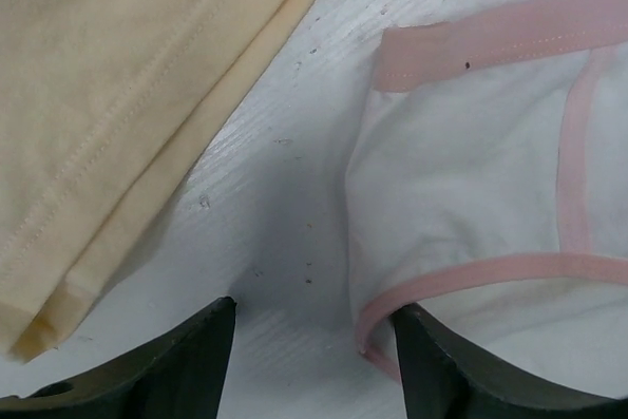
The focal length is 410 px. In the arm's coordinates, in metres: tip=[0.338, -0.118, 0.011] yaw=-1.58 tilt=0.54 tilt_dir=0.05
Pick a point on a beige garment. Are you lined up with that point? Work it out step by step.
Beige garment: at (121, 74)
Going straight down, the gripper lands at: (316, 300)
Error right in the picture ≈ -0.054 m
Error up in the picture ≈ 0.077 m
Picture right, in the arm's axes = (cos(yaw), sin(yaw)) = (cos(-1.58), sin(-1.58)) = (-0.009, -1.000)
Picture up, in the arm's axes = (-sin(yaw), cos(yaw)) = (1.000, -0.009)
Move = error right × picture right + error up × picture up = -0.054 × (-0.009, -1.000) + 0.077 × (1.000, -0.009) = (0.077, 0.053) m
Target = tip + move = (0.338, -0.118) + (0.077, 0.053) = (0.415, -0.065) m
Length of the move = √(0.077² + 0.053²) = 0.093 m
Lined up (within 0.02 m)? 0.093 ≥ 0.02, so no
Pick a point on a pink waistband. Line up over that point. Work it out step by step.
Pink waistband: at (611, 15)
Going straight down, the gripper lands at: (316, 300)
Error right in the picture ≈ 0.088 m
Error up in the picture ≈ 0.096 m
Picture right, in the arm's axes = (cos(yaw), sin(yaw)) = (cos(-1.58), sin(-1.58)) = (-0.009, -1.000)
Picture up, in the arm's axes = (-sin(yaw), cos(yaw)) = (1.000, -0.009)
Move = error right × picture right + error up × picture up = 0.088 × (-0.009, -1.000) + 0.096 × (1.000, -0.009) = (0.095, -0.089) m
Target = tip + move = (0.338, -0.118) + (0.095, -0.089) = (0.433, -0.207) m
Length of the move = √(0.095² + (-0.089)²) = 0.130 m
Lined up before moving (within 0.02 m)? 0.130 ≥ 0.02, so no
